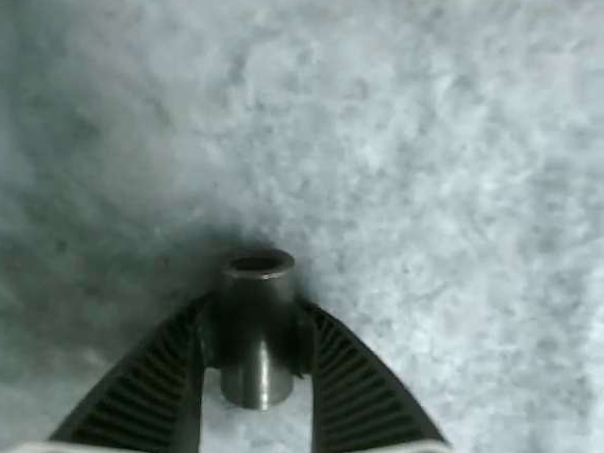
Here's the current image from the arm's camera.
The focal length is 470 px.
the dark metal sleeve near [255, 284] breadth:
1.7 centimetres
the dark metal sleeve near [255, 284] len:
3.4 centimetres
